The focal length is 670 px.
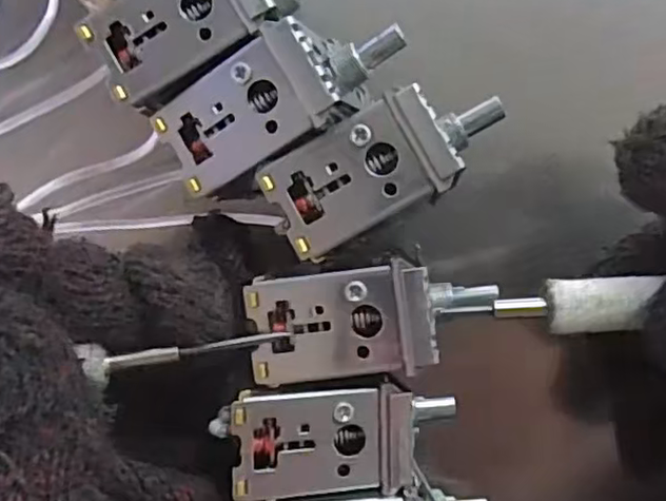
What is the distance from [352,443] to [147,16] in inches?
3.91

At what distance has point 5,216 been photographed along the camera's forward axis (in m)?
0.119

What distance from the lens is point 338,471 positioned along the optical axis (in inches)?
5.63

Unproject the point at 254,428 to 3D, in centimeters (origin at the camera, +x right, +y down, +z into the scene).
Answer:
(-1.6, 3.6, 13.9)

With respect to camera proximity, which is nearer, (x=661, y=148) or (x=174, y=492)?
(x=661, y=148)

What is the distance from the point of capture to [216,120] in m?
0.140

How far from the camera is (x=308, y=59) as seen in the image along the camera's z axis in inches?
5.10

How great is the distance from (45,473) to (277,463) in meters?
0.046

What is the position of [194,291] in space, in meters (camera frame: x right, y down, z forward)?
(-0.027, 0.008, 0.132)

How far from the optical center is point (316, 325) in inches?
5.51

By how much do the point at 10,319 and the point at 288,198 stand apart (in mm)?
55

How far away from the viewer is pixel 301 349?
14.0 cm

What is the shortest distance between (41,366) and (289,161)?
0.059m

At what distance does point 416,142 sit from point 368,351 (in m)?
0.044

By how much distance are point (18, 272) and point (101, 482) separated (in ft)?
0.129

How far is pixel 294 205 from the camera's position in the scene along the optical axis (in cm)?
13.8

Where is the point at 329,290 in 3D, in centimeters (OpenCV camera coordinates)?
(-0.1, 0.8, 13.8)

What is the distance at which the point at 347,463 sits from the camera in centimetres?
14.3

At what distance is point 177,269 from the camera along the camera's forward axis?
133 mm
